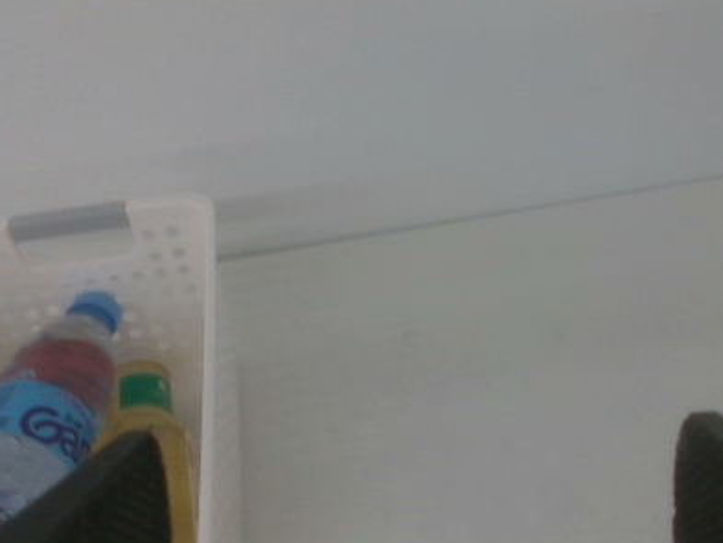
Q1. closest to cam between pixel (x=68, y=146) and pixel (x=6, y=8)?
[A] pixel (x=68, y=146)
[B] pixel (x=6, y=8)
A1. B

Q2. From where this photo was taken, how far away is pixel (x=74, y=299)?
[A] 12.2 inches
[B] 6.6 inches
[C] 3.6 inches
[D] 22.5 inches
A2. D

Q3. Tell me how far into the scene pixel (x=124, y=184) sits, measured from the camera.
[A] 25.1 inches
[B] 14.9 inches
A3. A

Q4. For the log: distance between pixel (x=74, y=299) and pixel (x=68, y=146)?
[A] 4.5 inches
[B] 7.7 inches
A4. A

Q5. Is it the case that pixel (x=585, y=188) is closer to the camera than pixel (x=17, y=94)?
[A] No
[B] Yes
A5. A

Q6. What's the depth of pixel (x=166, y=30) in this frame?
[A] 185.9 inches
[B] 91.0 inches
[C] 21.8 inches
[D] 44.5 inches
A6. C

